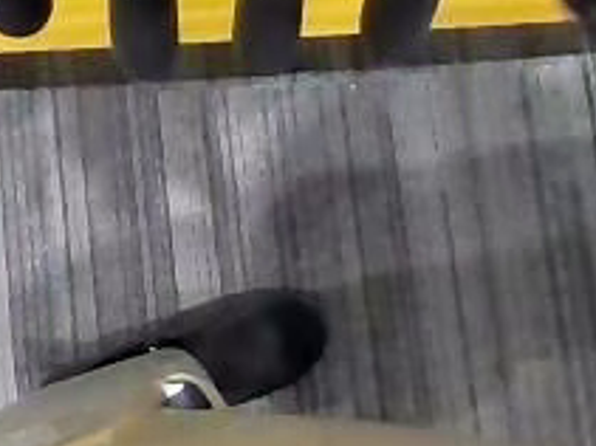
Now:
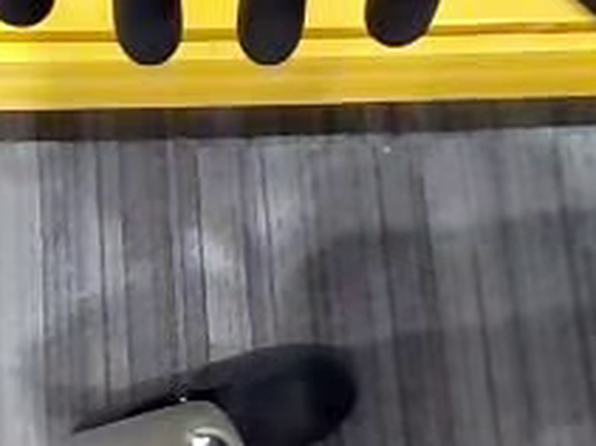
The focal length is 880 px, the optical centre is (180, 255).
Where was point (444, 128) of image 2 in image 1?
[411, 63]
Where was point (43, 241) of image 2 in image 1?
[3, 193]
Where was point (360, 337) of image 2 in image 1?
[329, 279]
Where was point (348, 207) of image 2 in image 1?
[315, 148]
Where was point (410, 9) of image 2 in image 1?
on the gripper
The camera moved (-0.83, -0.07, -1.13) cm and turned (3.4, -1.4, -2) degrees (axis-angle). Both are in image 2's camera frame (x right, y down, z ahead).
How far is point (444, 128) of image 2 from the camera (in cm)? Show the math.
In image 1: (411, 63)
Lens distortion: small
With the camera's turn undone = (411, 63) rotated by (-3.4, 1.4, 2) degrees = (437, 124)
Disparity in x = 437 - 444 = -7 px, too small to triangulate
Depth ~ 59.5 cm
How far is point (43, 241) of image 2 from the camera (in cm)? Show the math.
In image 1: (3, 193)
Lens distortion: small
With the camera's turn undone = (3, 193) rotated by (-3.4, 1.4, 2) degrees = (27, 240)
Disparity in x = 27 - 43 = -16 px
Pixels from centre = 27 - 180 = -153 px
Depth = (focal length * move right - pixels from centre * move ahead) / disparity = (880 * (-0.83) - (-153) * (-1.13)) / (-16) = (-730.4 - 172.89) / (-16) = -903.29 / (-16) = 56.5 cm
